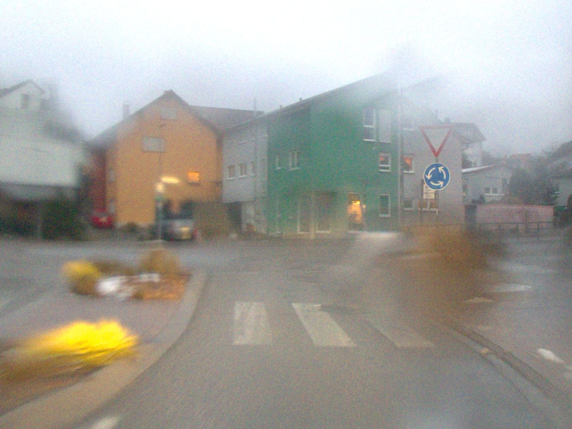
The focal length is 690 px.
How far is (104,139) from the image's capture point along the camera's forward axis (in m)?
61.5

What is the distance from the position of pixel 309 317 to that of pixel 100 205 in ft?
175

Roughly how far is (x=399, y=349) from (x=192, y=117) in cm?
5348

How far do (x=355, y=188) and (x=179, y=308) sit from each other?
34.1 m

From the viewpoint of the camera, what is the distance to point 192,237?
39628 mm

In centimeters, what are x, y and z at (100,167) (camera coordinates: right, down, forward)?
(-1636, -398, 6136)

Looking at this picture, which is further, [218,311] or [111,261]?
[111,261]

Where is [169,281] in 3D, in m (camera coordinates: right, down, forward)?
(-2.23, 1.23, 13.22)

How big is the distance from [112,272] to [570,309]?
8944 millimetres

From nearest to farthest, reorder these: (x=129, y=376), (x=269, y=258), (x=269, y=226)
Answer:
(x=129, y=376) < (x=269, y=258) < (x=269, y=226)

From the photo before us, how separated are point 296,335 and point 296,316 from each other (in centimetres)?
179

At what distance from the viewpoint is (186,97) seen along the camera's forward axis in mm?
59015

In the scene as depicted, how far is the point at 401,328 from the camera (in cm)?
954

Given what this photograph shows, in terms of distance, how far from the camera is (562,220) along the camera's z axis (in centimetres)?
2781

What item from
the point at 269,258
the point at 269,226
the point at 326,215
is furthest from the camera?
the point at 269,226

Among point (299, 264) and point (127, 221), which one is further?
point (127, 221)

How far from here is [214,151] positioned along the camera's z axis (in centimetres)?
6071

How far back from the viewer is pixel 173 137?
59.3 metres

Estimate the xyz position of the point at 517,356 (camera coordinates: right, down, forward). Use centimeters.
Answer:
(258, 151, 765)

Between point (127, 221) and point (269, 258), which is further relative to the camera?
point (127, 221)

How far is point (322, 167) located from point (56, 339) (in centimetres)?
3711

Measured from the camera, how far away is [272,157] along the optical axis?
47.7 metres

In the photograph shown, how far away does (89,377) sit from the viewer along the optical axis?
20.6 feet
